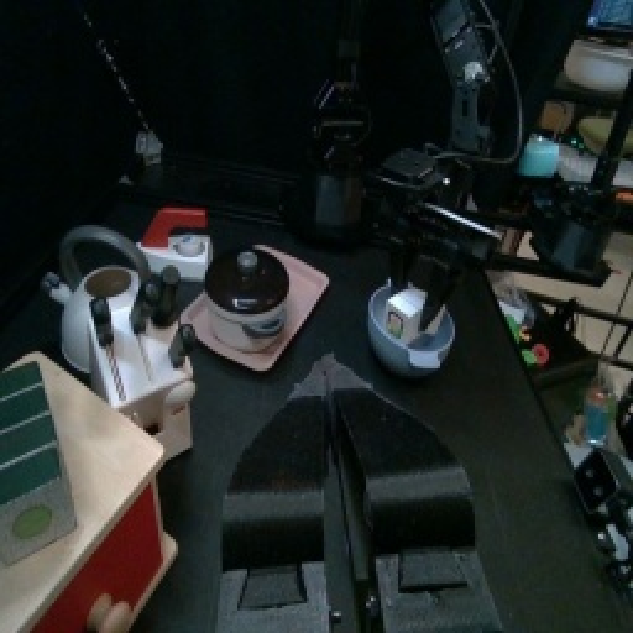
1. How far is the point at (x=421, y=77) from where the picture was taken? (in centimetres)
71.0 centimetres
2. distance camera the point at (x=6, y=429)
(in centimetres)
23.7 centimetres
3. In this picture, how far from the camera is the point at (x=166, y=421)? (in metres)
0.337 metres
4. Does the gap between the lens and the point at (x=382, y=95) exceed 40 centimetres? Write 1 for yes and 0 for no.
1
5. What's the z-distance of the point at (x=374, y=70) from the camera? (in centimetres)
70.7 centimetres
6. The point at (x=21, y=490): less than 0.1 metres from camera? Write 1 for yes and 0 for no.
0
